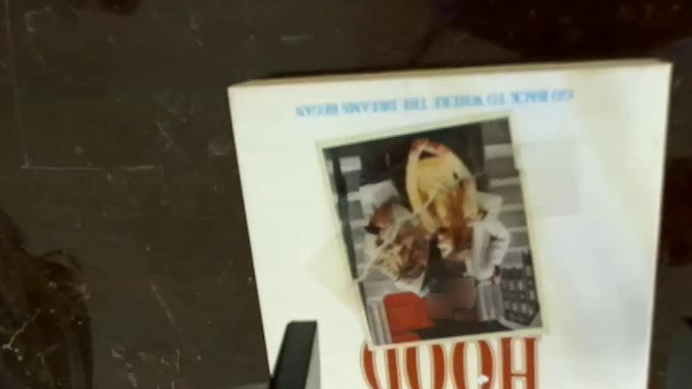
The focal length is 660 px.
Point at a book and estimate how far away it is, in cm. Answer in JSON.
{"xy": [453, 186], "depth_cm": 16.8}
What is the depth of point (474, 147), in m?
0.164
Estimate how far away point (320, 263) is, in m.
0.182
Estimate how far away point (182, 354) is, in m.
0.222
